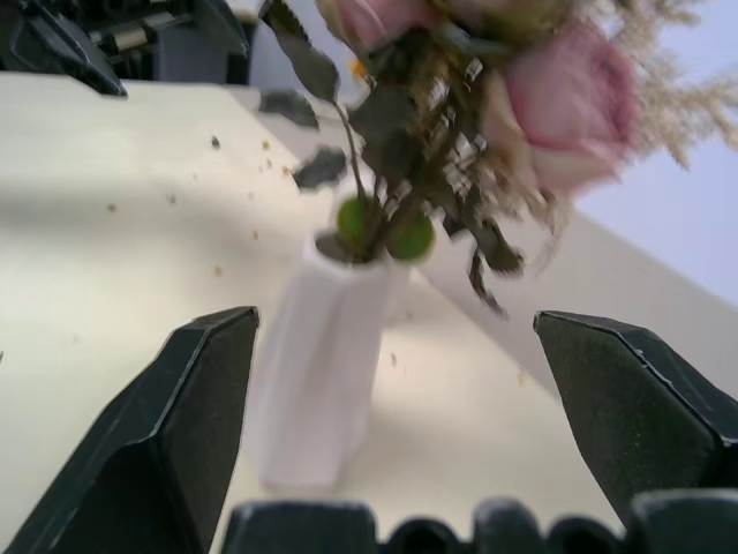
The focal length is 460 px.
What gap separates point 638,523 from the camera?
1.84 inches

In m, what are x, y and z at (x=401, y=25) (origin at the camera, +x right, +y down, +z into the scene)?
(0.011, -0.074, 0.135)

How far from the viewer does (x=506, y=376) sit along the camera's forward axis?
0.37m

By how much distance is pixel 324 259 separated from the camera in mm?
188

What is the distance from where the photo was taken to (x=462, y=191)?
165mm

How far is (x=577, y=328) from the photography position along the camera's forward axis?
0.09 meters

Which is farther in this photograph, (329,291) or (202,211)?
(202,211)

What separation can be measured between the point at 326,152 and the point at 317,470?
16.9 cm

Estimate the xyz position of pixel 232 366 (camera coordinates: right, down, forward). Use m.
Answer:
(-0.024, 0.017, 0.083)

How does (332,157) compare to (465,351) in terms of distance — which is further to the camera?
(465,351)

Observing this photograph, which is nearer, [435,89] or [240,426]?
[240,426]

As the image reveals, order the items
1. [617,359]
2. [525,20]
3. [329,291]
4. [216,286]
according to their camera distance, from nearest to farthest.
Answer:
[617,359]
[525,20]
[329,291]
[216,286]

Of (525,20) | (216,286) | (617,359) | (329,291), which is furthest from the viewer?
(216,286)

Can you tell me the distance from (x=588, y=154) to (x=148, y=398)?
4.51 inches

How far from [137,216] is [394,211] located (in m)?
0.31

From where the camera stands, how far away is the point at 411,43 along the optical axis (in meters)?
0.14

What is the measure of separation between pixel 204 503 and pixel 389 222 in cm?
14.0

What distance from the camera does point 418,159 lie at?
0.17 m

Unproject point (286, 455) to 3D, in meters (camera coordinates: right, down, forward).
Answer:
(-0.041, 0.093, 0.234)

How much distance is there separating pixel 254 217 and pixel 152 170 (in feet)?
0.42

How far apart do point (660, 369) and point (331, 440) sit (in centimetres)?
20.0

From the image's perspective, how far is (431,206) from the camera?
17.9 centimetres

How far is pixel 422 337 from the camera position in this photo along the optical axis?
38.3cm
